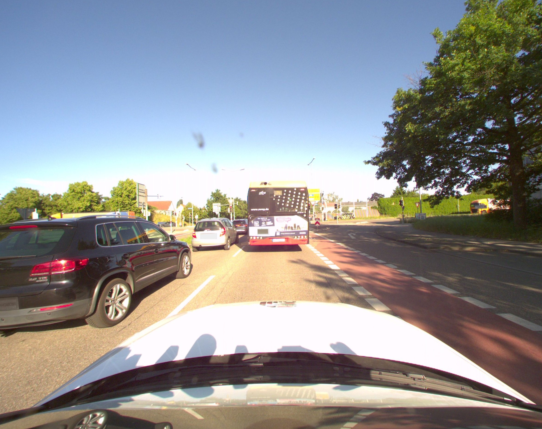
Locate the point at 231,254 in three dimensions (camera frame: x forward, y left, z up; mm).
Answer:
(9401, 1651, -1653)

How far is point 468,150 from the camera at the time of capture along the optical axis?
11535mm

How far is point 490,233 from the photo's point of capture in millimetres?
11673

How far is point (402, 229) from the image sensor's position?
62.1 feet

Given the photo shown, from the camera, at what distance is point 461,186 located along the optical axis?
51.9 feet

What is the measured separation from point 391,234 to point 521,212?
6343mm

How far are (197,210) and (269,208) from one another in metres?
66.2

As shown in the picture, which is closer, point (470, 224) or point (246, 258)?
point (246, 258)

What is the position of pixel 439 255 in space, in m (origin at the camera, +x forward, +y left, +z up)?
(8.21, -6.30, -1.53)

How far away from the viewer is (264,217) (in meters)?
9.21

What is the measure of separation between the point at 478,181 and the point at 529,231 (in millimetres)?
6243

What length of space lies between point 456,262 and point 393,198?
65060 millimetres

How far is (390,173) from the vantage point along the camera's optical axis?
13.9 m

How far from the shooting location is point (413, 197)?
6518 centimetres

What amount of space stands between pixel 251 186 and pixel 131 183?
6080cm

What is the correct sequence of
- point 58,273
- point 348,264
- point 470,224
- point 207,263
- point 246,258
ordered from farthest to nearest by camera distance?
point 470,224 > point 246,258 > point 207,263 > point 348,264 > point 58,273

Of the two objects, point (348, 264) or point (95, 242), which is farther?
point (348, 264)

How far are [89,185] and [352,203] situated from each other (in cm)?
7161

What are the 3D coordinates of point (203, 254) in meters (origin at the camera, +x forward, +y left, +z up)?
(9.58, 2.85, -1.70)

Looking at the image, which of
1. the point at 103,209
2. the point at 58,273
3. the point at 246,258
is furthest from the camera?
the point at 103,209

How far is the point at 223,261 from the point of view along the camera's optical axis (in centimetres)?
790

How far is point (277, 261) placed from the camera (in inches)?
299

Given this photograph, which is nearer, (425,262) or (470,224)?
(425,262)
